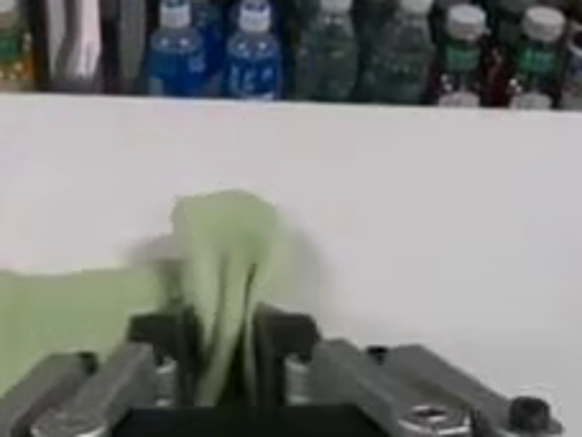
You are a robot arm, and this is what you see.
Input: Find the distance between the spot at pixel column 522, row 310 and the camera. Answer in centimetres. Leave out the unit.
Output: 25.1
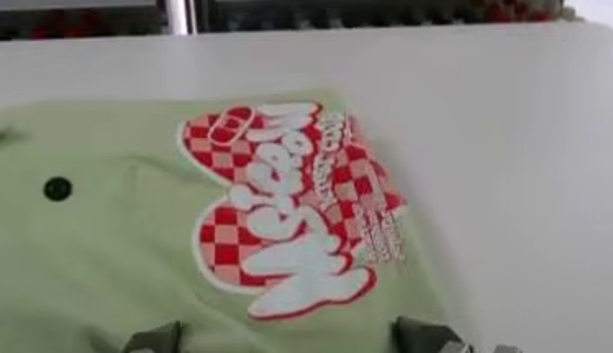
Input: Find the distance between the spot at pixel column 413, row 76 and the camera. Answer in centimetres. Leave out the unit.
Output: 49.0
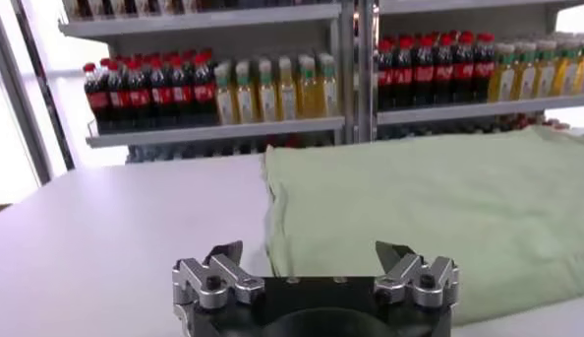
Input: Find the distance between the spot at pixel column 24, row 168 and the camera. Answer in centimetres. Leave out the unit.
Output: 193.0
